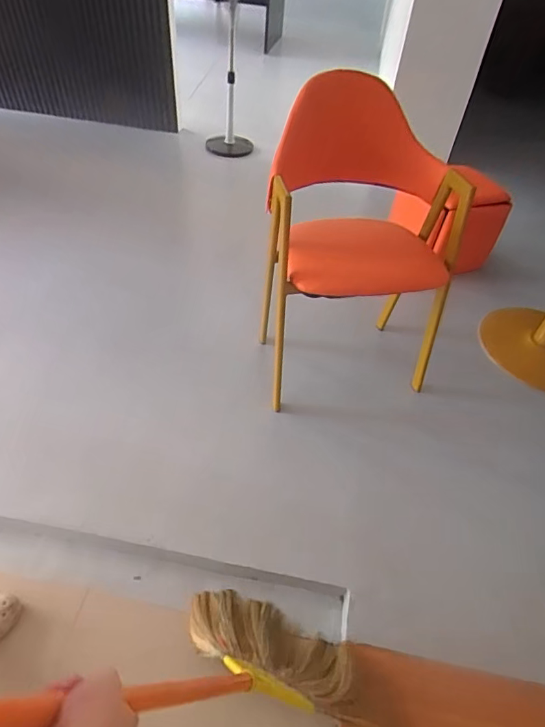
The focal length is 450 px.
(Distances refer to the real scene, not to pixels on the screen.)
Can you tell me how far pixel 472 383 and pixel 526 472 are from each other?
0.30 meters

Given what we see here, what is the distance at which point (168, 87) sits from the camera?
2.40 metres

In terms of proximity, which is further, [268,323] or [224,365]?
[224,365]

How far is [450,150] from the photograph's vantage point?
8.143 ft

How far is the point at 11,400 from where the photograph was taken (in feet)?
6.89

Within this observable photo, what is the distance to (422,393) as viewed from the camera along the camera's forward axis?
1.40 meters

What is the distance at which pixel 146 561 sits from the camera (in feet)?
3.47

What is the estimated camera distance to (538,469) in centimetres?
134.8

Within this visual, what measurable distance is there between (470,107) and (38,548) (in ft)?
8.21

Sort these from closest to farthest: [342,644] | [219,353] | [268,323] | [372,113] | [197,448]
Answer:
[342,644], [372,113], [268,323], [197,448], [219,353]

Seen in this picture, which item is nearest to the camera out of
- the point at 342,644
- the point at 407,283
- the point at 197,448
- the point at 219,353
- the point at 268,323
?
the point at 342,644

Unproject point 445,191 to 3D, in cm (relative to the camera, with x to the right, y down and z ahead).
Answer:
(44.5, -44.1, 116.8)

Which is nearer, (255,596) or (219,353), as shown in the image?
(255,596)

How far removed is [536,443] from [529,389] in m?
0.18

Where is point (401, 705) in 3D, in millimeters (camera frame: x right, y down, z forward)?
(252, 664, 882)

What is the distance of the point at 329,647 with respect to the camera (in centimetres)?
97.8

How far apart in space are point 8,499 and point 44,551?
116.0 cm

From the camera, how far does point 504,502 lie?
1.29 m

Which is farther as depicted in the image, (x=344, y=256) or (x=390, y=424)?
(x=390, y=424)

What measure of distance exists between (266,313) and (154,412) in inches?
34.32

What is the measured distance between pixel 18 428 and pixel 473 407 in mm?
1932

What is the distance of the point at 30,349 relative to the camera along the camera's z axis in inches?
84.56

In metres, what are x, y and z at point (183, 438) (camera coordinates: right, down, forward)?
(-0.373, 0.314, 1.900)
